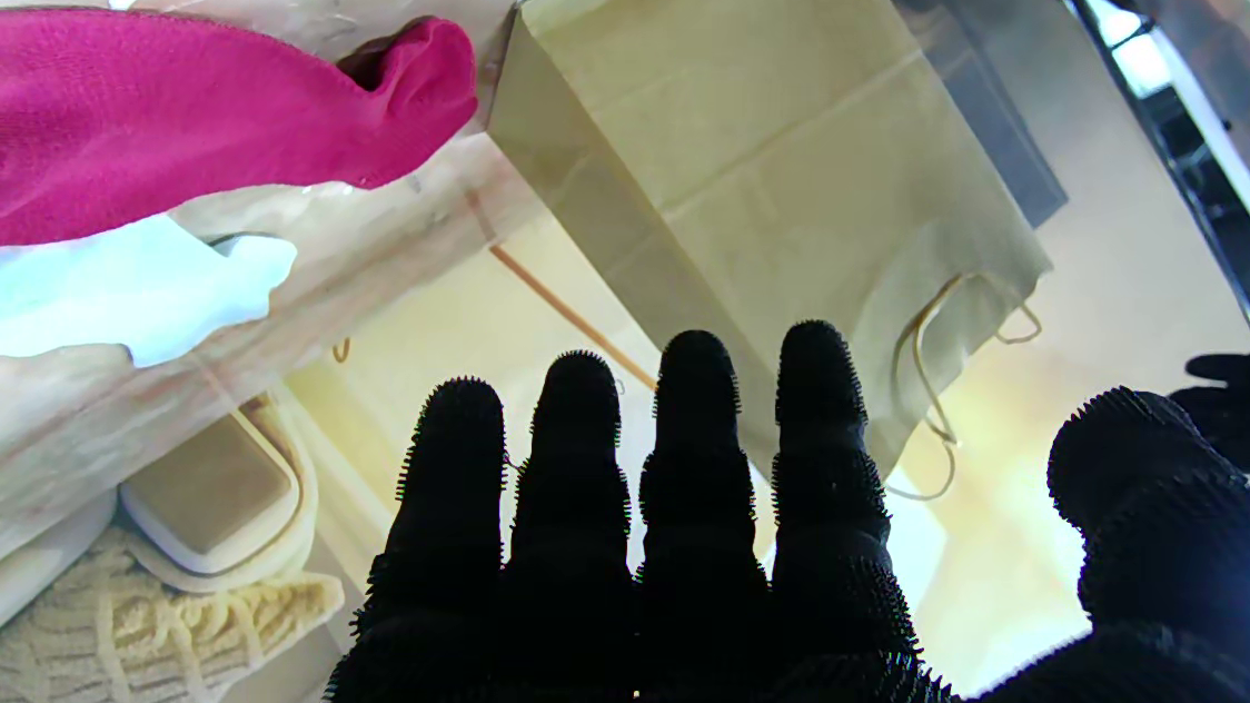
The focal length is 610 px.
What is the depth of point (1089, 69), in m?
0.966
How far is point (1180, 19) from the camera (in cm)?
129.7
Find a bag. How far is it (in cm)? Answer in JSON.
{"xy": [769, 162], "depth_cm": 29.8}
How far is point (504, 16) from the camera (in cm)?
25.7
